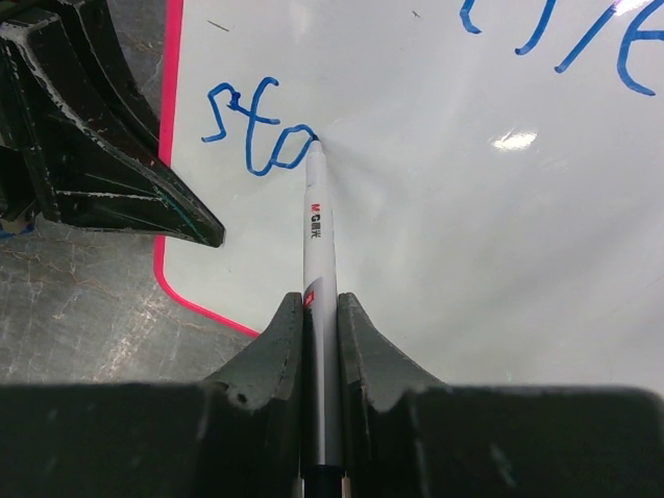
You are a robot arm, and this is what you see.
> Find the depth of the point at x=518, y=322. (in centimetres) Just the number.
22
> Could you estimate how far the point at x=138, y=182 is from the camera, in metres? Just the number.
0.21
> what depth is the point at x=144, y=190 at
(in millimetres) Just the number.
216
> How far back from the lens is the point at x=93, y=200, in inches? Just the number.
9
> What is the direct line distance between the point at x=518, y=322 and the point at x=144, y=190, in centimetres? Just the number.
19
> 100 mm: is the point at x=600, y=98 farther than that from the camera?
yes
